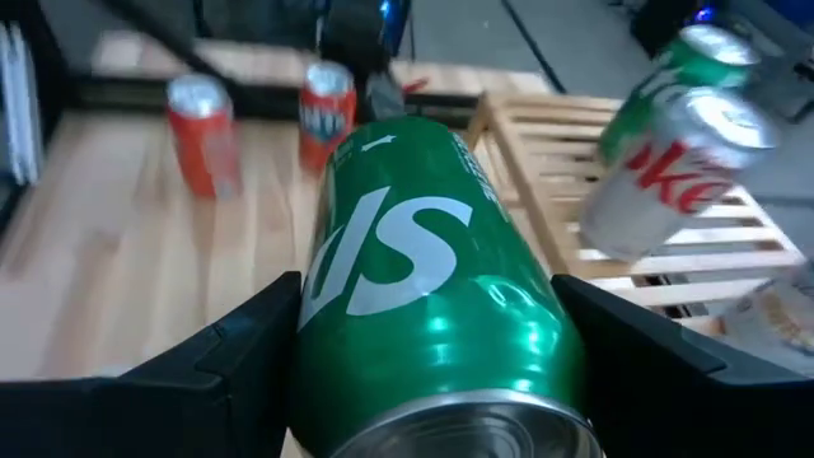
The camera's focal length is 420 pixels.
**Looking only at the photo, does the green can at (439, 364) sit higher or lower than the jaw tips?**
In the photo, the green can at (439, 364) appears lower than the jaw tips.

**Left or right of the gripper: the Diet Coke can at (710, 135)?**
Right, no doubt.

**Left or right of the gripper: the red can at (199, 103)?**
Left, no doubt.

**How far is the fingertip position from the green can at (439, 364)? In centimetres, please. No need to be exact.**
Around 4 cm, I'd say.

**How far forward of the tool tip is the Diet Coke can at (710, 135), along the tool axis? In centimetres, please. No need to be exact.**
Still 14 cm.

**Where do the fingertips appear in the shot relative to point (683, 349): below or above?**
In the shot, the fingertips are above point (683, 349).

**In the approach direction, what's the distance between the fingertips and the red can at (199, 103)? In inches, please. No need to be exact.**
That'd be 12 in.

